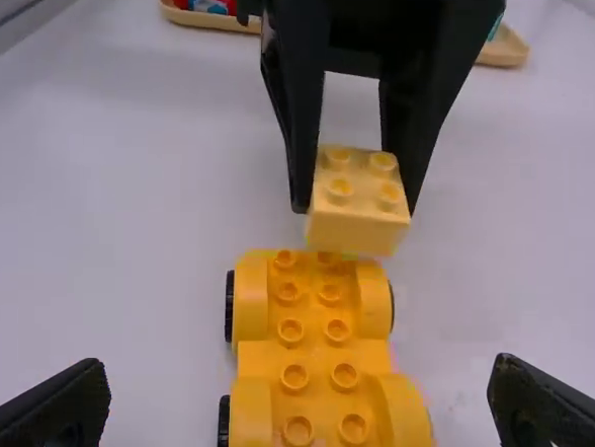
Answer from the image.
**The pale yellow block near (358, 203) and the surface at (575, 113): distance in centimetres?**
34.3 cm.

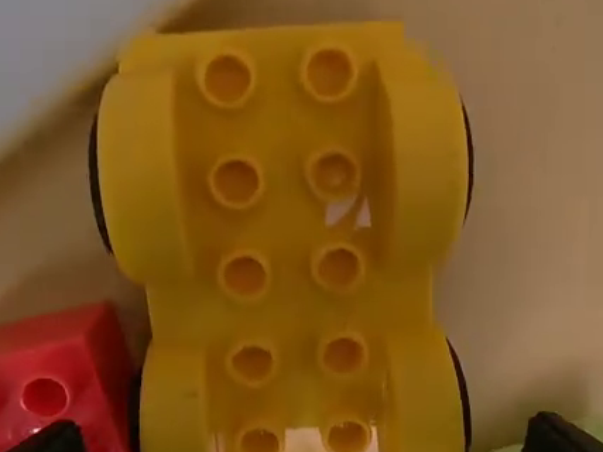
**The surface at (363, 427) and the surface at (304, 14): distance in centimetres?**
8.0 cm.

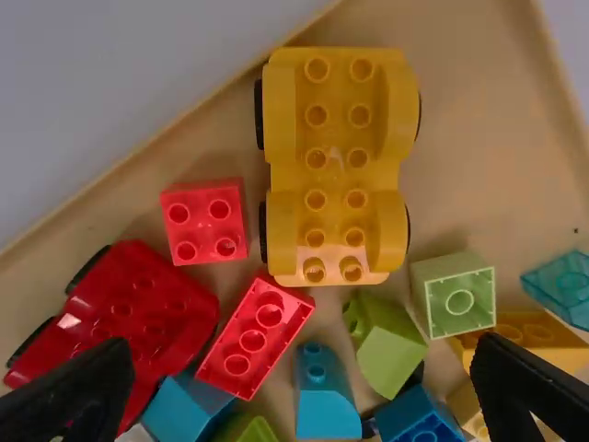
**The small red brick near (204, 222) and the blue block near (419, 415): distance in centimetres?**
14.5 cm.

